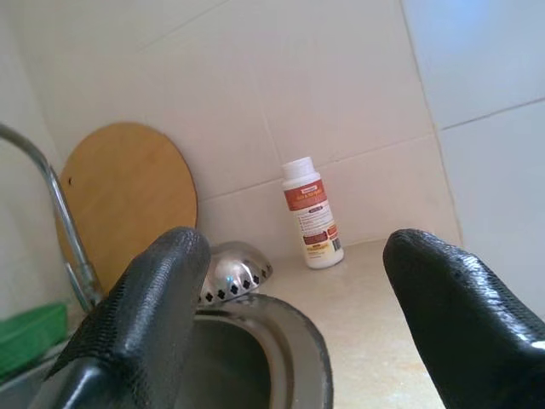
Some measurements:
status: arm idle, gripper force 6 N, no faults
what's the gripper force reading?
6 N
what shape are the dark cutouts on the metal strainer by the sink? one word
Diamonds
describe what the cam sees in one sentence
A kitchen sink with a metal strainer at its edge, a round wooden board and a small white bottle with a red label against a tiled wall, and two black gripper fingers in front.
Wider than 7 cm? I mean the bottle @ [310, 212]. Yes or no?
no
